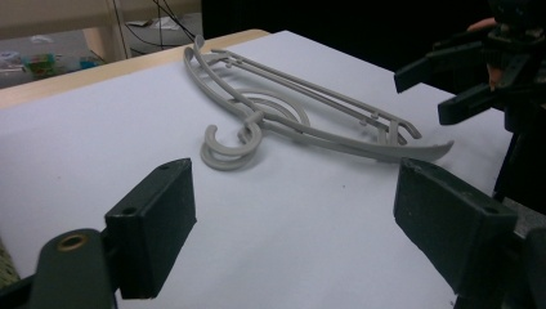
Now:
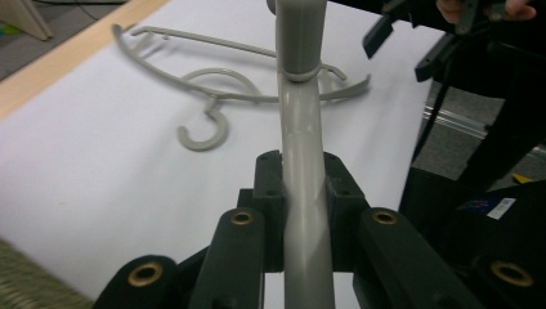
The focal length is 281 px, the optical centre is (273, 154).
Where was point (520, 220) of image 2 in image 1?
out of view
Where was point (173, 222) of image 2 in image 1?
hidden
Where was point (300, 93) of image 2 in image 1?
moved
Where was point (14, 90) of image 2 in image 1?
[76, 80]
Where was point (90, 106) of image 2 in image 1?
[132, 102]
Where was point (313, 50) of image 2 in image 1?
moved
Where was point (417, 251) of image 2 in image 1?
on the gripper
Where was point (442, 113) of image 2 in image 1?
hidden
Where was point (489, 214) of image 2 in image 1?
out of view
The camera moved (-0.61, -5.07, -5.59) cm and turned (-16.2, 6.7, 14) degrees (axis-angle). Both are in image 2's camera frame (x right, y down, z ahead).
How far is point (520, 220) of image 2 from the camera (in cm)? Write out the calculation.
Match in image 1: out of view, so can't triangulate
Depth by eye ≈ 32.1 cm
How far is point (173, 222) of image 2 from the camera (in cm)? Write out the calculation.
Match in image 1: hidden, so can't triangulate
Depth by eye ≈ 30.2 cm
